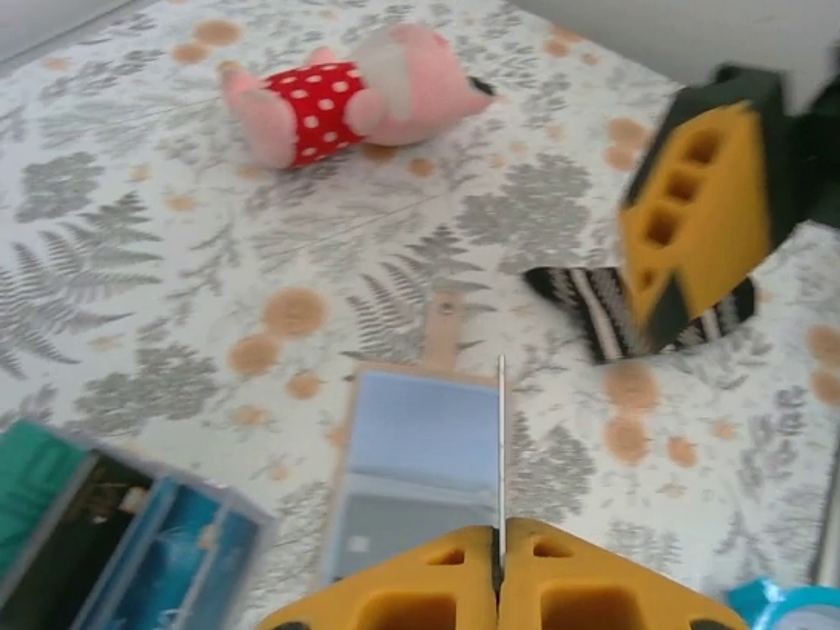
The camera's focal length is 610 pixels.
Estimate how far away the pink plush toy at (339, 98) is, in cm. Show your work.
Actual size ≈ 17.4 cm
Endpoints: (240, 120), (462, 71)
Apparent size = √((462 - 240)² + (120 - 71)²) = 227 px
Depth = focal length × actual size / apparent size = 610 × 17.4 / 227 = 46.8 cm
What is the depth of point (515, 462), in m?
0.38
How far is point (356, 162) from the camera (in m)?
0.50
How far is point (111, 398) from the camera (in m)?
0.36
